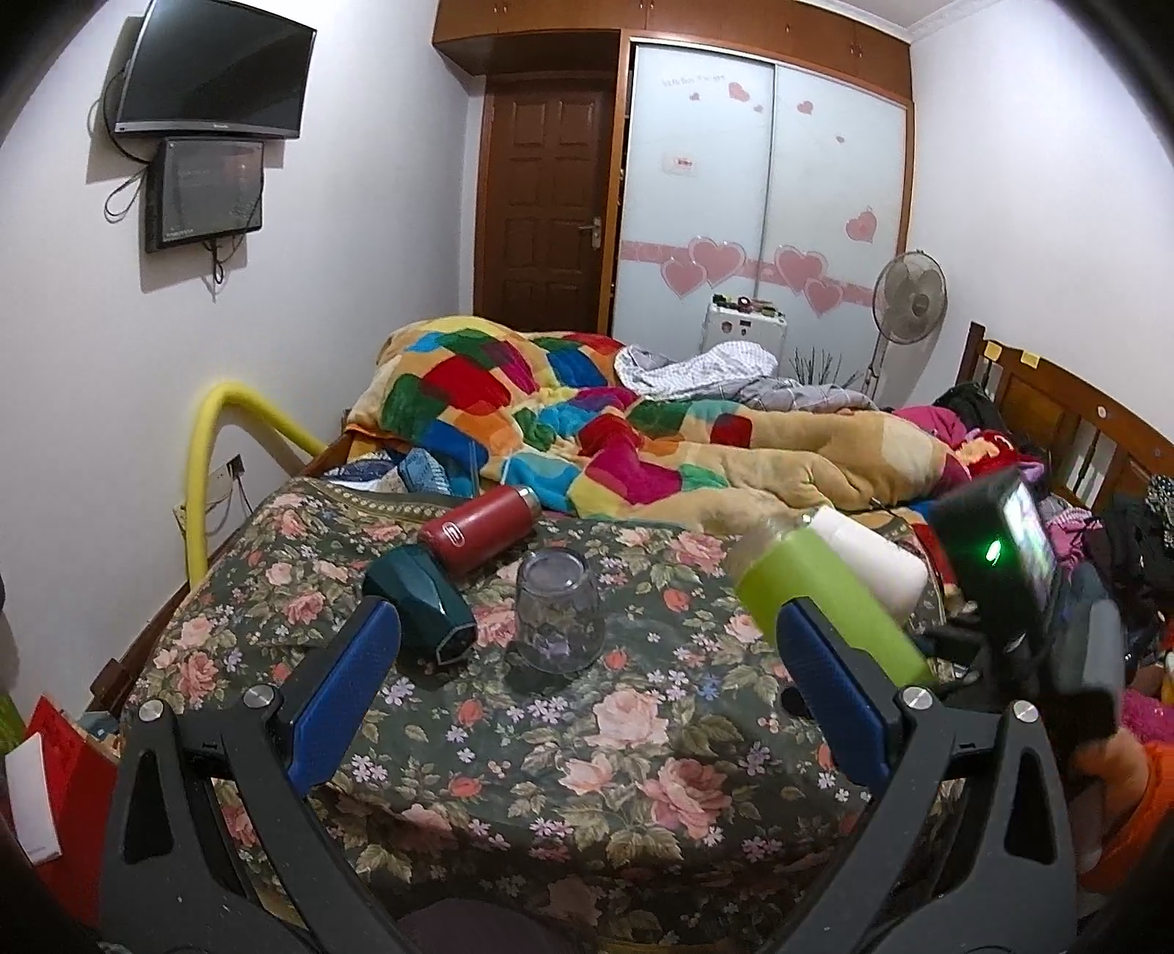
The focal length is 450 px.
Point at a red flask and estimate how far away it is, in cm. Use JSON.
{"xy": [481, 529], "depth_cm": 41.3}
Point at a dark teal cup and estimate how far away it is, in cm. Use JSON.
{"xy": [425, 609], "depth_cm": 31.3}
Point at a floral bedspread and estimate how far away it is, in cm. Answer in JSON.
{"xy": [587, 748], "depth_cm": 27.9}
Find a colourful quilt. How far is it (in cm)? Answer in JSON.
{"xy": [587, 425], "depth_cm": 87.5}
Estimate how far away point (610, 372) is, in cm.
116.0
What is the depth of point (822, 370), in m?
2.122
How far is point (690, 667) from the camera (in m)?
0.341
